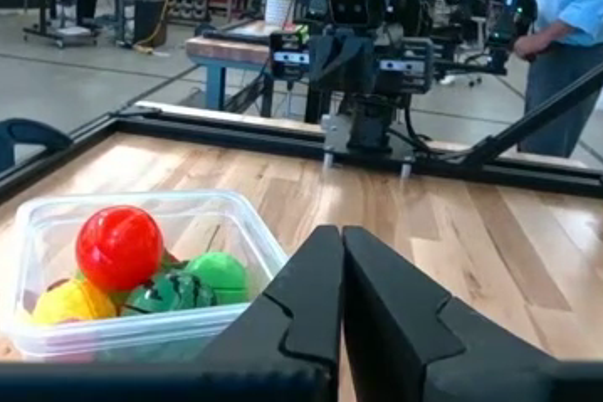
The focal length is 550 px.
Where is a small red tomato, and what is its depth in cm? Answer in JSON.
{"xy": [118, 244], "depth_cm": 33.0}
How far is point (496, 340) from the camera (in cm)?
6.2
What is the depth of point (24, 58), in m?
4.753
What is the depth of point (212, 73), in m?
1.827
